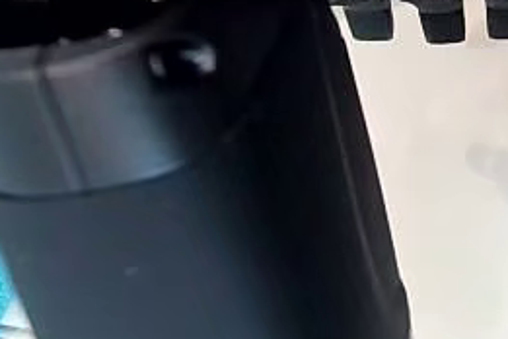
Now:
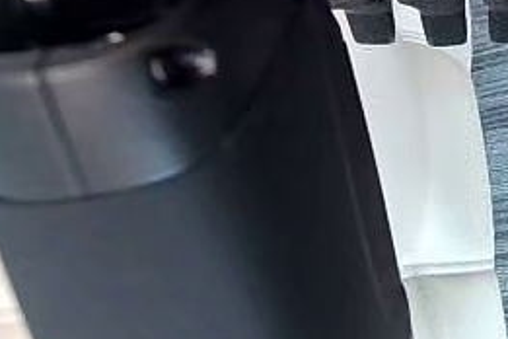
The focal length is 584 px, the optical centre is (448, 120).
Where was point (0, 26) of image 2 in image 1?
on the gripper
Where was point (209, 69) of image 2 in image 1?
on the gripper
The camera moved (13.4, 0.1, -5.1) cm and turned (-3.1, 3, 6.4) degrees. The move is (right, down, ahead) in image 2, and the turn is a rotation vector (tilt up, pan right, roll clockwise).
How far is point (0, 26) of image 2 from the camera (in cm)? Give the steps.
Match in image 1: it moves with the camera, so can't triangulate
Depth ≈ 4.7 cm
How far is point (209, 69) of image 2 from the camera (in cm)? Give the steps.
Match in image 1: it moves with the camera, so can't triangulate
Depth ≈ 4.6 cm
